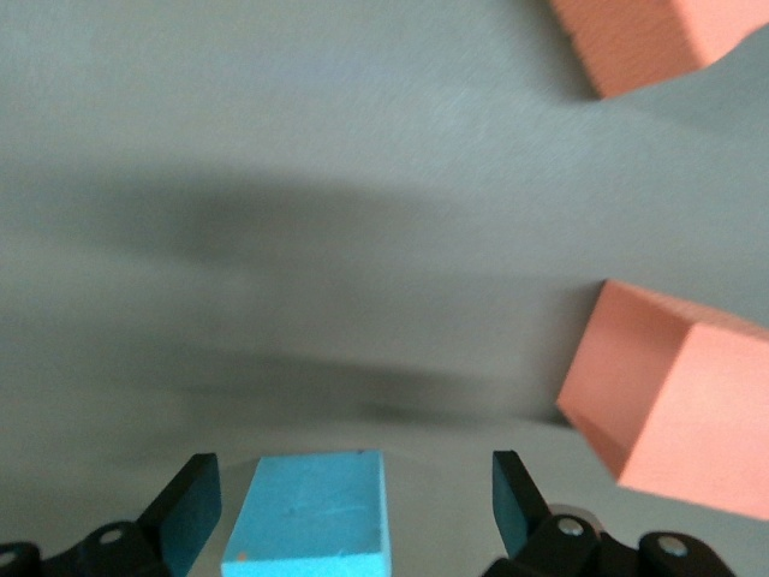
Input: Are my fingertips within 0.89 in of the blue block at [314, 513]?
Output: No.
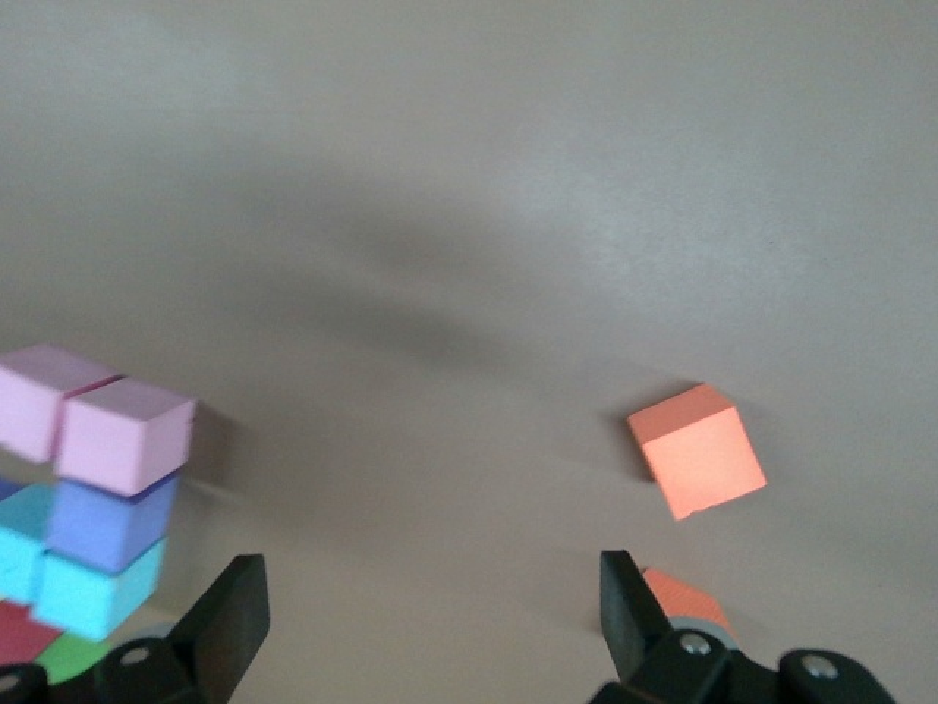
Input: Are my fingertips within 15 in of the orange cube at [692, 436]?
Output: Yes.
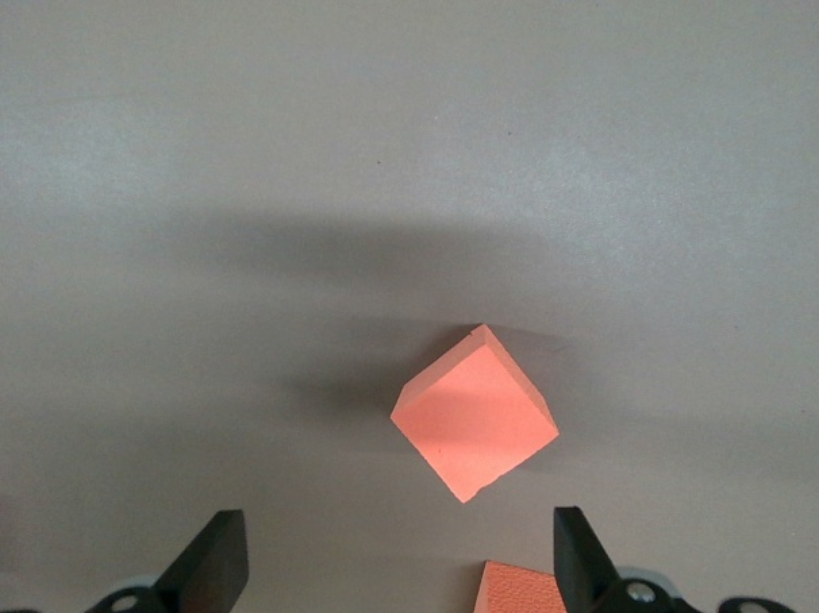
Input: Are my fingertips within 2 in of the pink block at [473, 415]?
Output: No.
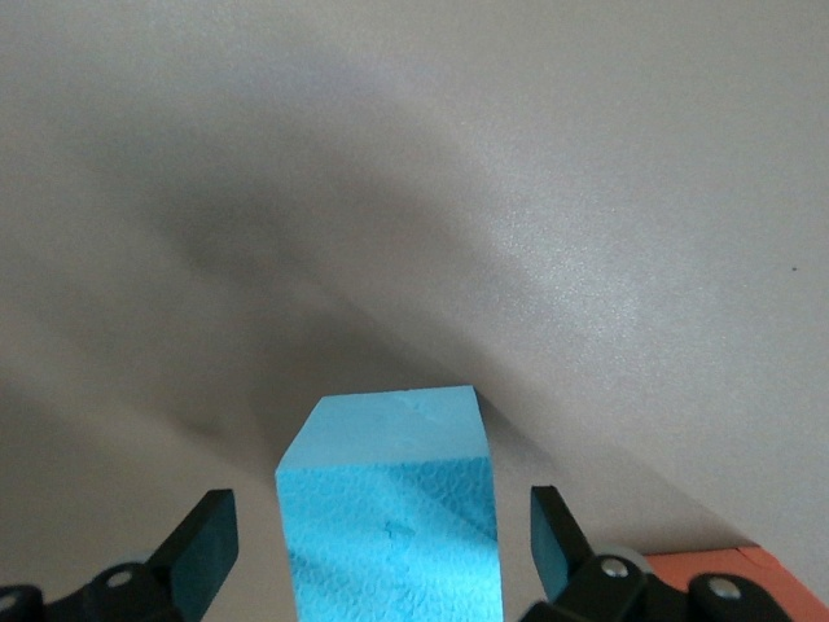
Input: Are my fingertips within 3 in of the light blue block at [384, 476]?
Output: Yes.
